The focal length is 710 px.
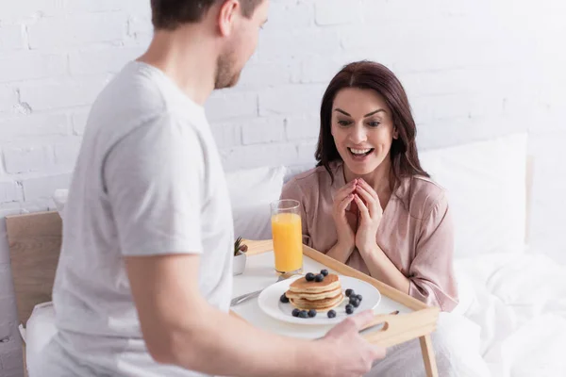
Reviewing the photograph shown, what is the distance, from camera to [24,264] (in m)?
2.02

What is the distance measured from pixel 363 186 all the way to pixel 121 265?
0.94m

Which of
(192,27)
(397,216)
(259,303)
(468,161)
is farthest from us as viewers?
(468,161)

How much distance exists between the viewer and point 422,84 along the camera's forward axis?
2.43m

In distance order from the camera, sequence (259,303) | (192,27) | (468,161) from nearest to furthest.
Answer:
(192,27) → (259,303) → (468,161)

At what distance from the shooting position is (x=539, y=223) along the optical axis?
108 inches

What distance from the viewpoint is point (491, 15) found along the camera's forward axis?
2.48 meters

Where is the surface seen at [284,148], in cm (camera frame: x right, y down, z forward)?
(0, -13, 229)

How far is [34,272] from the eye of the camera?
203cm

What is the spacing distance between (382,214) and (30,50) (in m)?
1.04

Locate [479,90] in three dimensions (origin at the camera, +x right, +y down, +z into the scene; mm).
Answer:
(699, -347, 2527)

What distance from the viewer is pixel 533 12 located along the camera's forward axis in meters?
2.53

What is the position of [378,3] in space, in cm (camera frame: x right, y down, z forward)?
(31, -60, 230)

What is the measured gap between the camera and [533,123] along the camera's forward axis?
104 inches

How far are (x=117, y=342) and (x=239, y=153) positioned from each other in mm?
1261

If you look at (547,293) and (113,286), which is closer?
(113,286)

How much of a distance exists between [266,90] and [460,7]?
0.76 m

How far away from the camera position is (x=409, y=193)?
1.88m

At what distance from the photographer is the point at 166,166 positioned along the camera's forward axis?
2.77 feet

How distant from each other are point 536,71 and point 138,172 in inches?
82.4

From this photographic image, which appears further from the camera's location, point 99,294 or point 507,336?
point 507,336

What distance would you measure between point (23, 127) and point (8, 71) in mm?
157

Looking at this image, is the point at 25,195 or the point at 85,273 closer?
the point at 85,273
